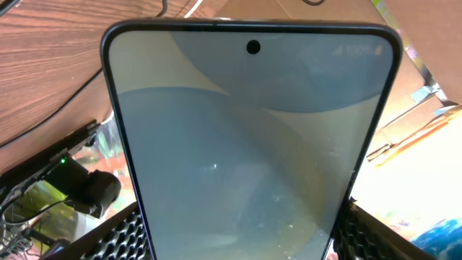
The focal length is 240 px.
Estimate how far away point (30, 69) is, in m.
0.231
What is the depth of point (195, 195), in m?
0.080
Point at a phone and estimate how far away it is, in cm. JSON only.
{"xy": [249, 98], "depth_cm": 6.6}
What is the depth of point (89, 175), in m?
0.476
